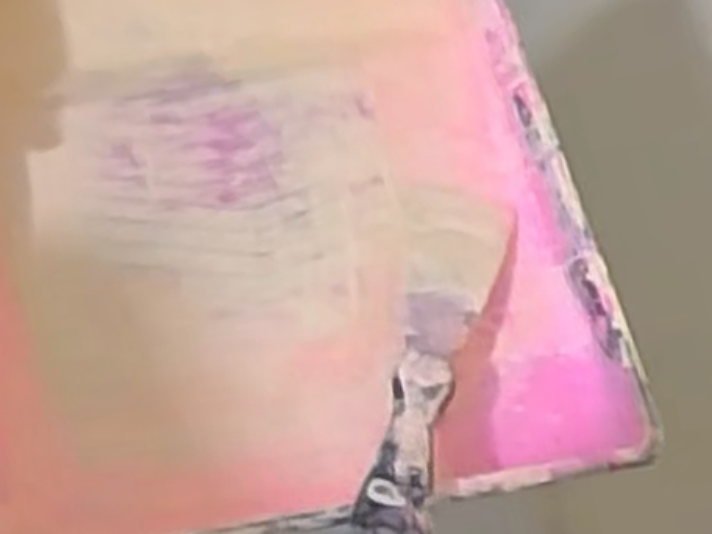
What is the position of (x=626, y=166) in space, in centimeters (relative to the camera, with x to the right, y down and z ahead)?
(23.3, -8.7, 102.8)

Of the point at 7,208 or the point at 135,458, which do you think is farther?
the point at 7,208

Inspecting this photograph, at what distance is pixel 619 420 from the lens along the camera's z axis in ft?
1.723

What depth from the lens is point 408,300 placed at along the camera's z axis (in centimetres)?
52.7

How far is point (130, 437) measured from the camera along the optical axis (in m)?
0.496

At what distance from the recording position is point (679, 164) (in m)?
0.983

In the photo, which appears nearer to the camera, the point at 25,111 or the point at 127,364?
the point at 127,364

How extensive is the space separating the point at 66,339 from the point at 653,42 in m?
0.642

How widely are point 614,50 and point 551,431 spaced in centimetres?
57.6

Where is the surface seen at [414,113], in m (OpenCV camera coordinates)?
(0.030, -0.078, 0.595)

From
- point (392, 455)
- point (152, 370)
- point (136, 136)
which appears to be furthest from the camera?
point (136, 136)

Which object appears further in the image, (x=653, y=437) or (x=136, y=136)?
(x=136, y=136)

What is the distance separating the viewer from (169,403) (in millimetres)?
508

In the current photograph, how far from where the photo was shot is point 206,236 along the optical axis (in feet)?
1.807

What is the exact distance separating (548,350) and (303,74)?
0.193m

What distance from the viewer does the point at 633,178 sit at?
40.17 inches

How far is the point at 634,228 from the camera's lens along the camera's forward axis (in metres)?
1.027

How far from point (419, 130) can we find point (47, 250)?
19.2 cm

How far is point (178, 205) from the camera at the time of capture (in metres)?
0.558

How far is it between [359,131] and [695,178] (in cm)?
47.6

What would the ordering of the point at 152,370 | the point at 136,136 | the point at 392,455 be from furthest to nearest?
the point at 136,136, the point at 152,370, the point at 392,455

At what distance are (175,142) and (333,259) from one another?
0.327 ft

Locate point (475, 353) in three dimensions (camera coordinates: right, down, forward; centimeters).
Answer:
(5.3, 3.9, 53.7)
